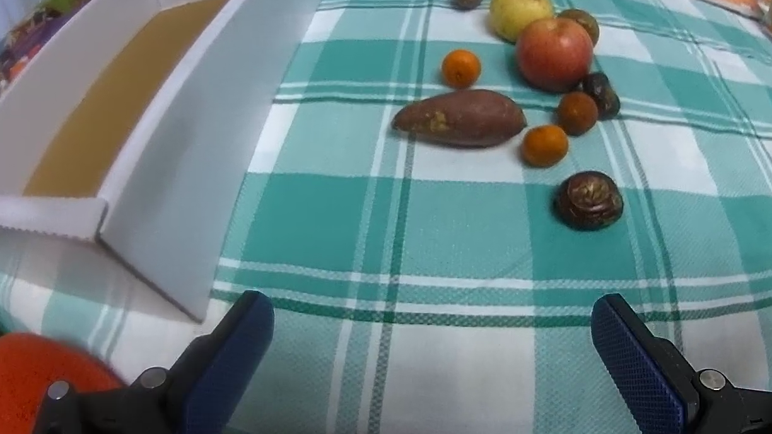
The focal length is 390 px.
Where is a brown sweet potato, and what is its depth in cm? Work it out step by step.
Position in the image: (478, 118)
Edges: (393, 118), (525, 118)
Size in the image = 525 - 393 = 132 px
Physical size ≈ 9.1 cm
Distance = focal length · physical size / size in the image = 390 · 9.1 / 132 = 26.9 cm
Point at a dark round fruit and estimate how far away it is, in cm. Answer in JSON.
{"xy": [586, 201], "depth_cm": 22.4}
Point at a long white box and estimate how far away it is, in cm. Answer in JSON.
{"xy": [156, 218], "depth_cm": 15.6}
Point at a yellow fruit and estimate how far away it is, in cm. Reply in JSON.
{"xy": [516, 4], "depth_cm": 33.7}
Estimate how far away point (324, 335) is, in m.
0.195
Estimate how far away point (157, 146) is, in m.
0.157
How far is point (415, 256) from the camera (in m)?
0.226
